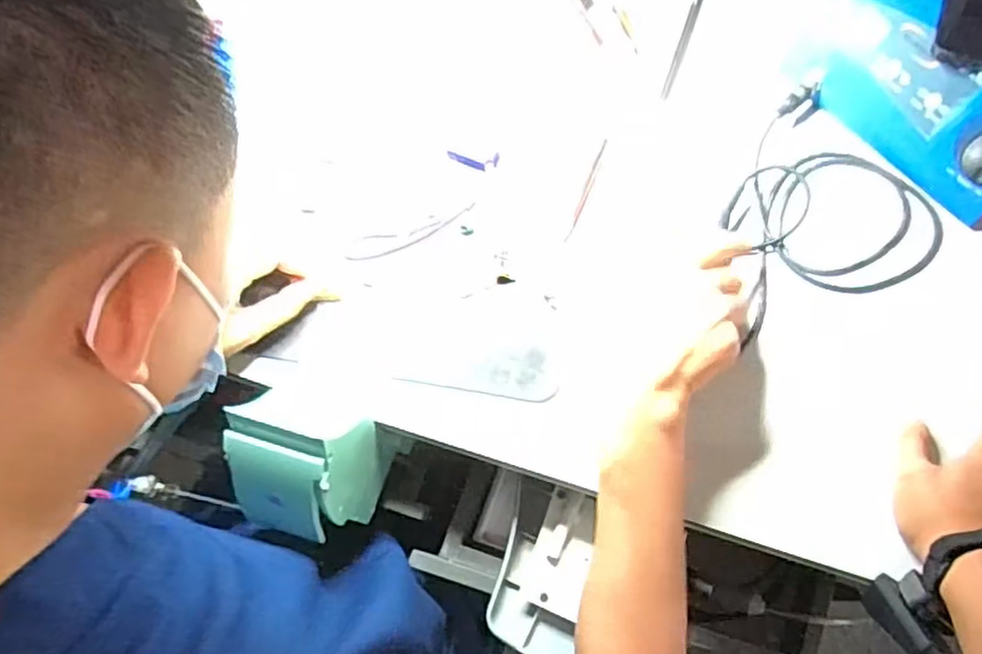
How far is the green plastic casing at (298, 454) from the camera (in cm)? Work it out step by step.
Edge pixels: (222, 449), (396, 449)
True span: about 13.7 cm
Apparent span = 396 - 222 = 174 px
Focal length: about 670 px
Distance from the camera = focal length * true span / apparent span = 670 * 13.7 / 174 = 52.8 cm
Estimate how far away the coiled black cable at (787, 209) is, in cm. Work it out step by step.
Edge pixels: (751, 296), (942, 219)
True span: about 18.2 cm
Apparent span = sqrt((942 - 751)^2 + (296 - 219)^2) = 206 px
Distance from the camera = focal length * true span / apparent span = 670 * 18.2 / 206 = 59.2 cm
